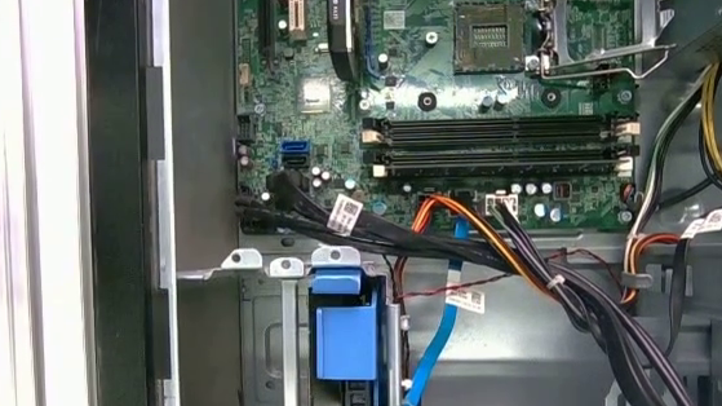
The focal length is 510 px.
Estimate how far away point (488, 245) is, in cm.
27.7
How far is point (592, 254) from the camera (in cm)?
31.4
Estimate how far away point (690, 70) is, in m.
0.306
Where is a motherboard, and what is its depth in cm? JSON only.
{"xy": [391, 83], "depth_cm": 31.9}
